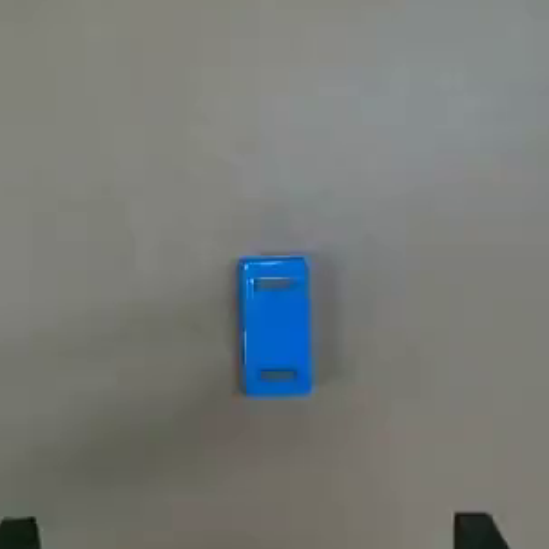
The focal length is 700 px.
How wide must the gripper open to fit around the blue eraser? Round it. Around 5 centimetres.
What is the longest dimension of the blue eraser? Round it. Around 11 centimetres.
